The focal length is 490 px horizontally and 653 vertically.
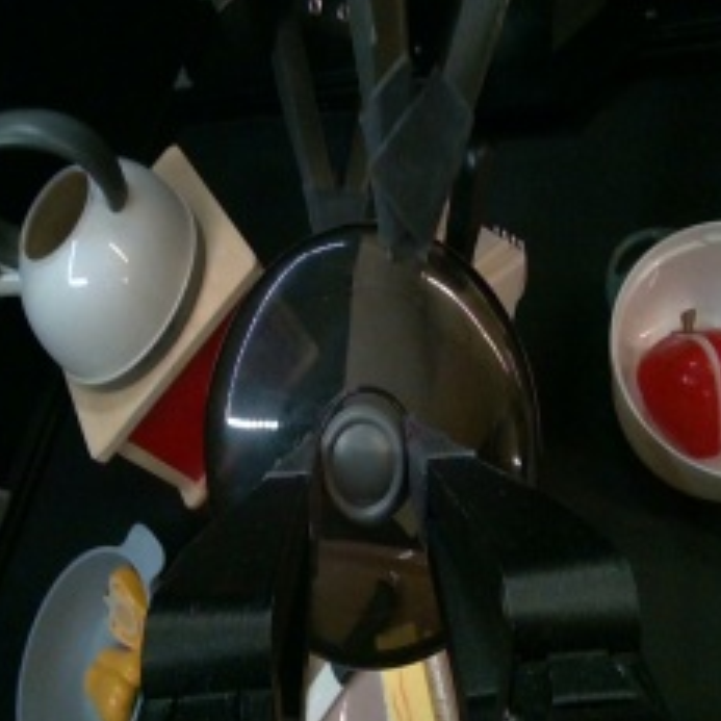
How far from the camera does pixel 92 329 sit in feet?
0.953

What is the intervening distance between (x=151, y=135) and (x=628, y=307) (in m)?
0.577

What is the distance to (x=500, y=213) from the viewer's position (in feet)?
1.330

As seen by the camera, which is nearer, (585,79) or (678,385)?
(678,385)

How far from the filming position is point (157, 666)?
68 millimetres

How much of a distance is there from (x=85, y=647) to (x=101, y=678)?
1.75 inches

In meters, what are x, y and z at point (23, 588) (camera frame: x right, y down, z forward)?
(-0.318, 0.161, 0.449)

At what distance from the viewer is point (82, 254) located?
0.282 m

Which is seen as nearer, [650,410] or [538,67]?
[650,410]

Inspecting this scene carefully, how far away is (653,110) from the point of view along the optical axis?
39.2cm

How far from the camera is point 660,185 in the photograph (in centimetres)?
36.7

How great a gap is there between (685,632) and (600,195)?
0.238 meters

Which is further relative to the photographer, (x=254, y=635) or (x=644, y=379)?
(x=644, y=379)

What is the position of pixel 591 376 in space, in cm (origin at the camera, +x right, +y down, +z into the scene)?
(15.7, 0.8, 33.3)

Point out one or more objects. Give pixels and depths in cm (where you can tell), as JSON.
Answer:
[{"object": "white bowl", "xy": [663, 288], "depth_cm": 30.9}, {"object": "red pepper", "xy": [700, 388], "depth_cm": 27.2}, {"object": "kettle", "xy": [92, 260], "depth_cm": 28.3}, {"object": "pot lid", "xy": [369, 410]}]

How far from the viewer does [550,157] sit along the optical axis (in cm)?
40.7

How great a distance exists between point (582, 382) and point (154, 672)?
321 mm

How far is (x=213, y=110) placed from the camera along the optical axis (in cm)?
59.7
